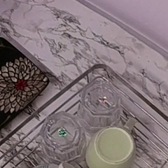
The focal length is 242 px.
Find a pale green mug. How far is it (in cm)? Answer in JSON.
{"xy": [110, 152], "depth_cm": 33.3}
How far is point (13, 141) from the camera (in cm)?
44.8
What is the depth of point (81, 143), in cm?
35.3
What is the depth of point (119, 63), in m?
0.57
